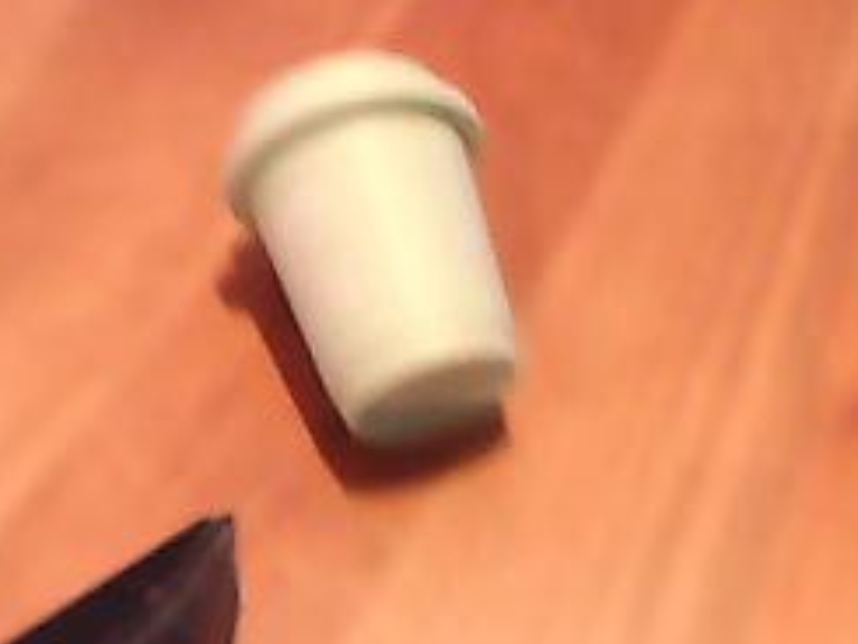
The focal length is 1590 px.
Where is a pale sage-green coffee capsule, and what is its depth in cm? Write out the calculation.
Pixel: (369, 243)
Opposite edges: (340, 53), (399, 447)
Apparent size = sqrt((399 - 340)^2 + (447 - 53)^2) = 398 px
Physical size ≈ 5.3 cm
Distance from the camera = focal length * physical size / apparent size = 1590 * 5.3 / 398 = 21.2 cm
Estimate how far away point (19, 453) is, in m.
0.21
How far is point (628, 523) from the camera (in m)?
0.21
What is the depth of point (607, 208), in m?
0.25
